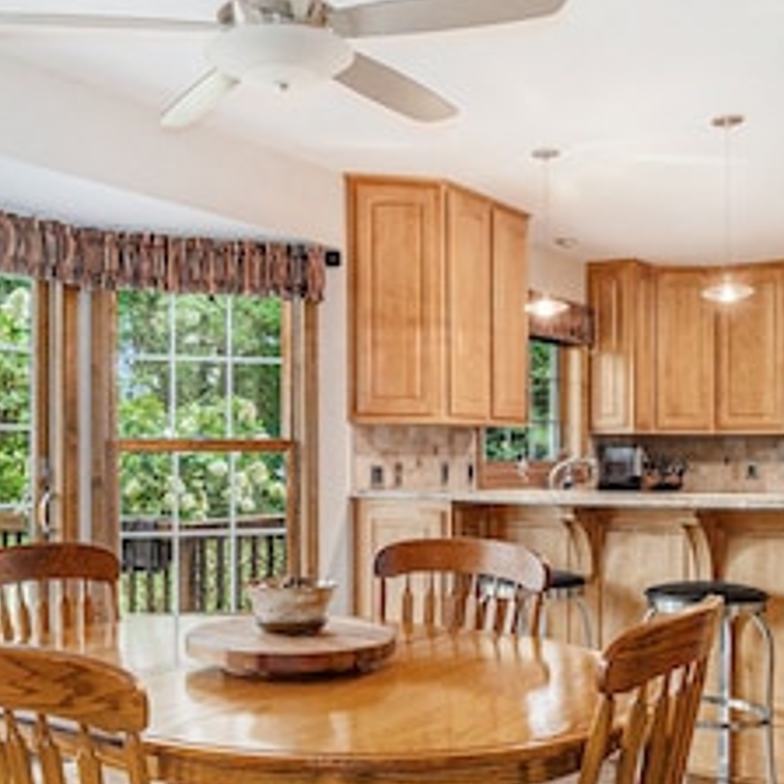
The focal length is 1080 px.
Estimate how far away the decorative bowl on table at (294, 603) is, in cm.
232.8
